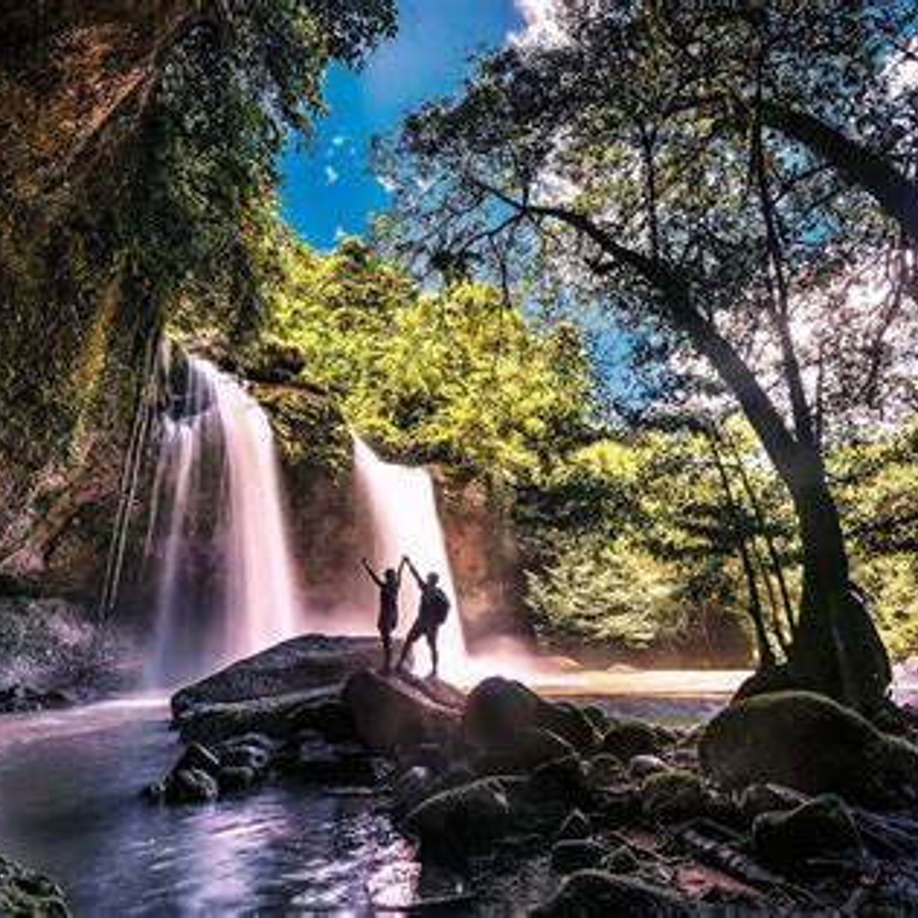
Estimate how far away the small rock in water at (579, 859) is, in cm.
446.5
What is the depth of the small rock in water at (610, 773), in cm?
627.3
